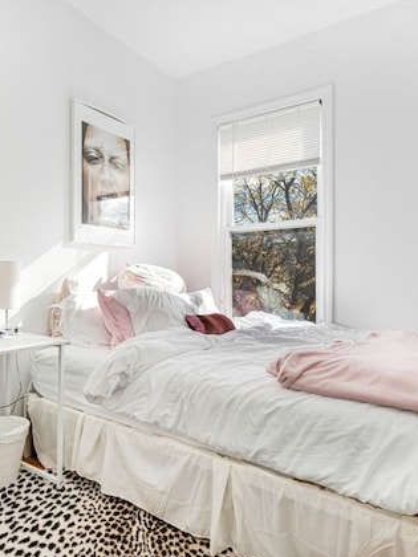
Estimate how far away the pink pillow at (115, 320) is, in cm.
229.3
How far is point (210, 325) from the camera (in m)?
2.387
